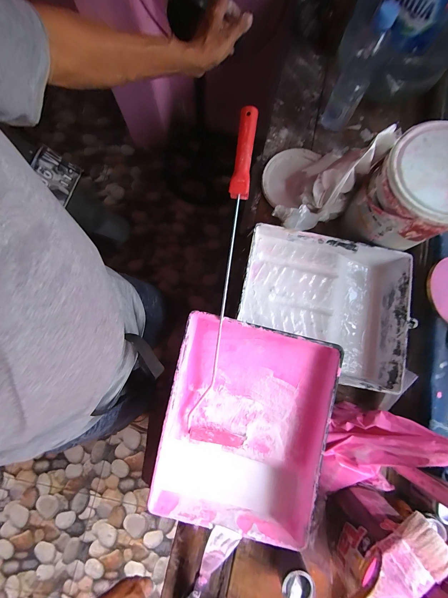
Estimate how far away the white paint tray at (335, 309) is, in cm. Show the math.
Endpoints: (242, 290), (409, 323)
Physical span ≈ 37.2 cm
Span in the image = √((409 - 242)² + (323 - 290)²) = 170 px
Focal length ≈ 250 px
Distance = focal length · physical span / span in the image = 250 · 37.2 / 170 = 54.7 cm
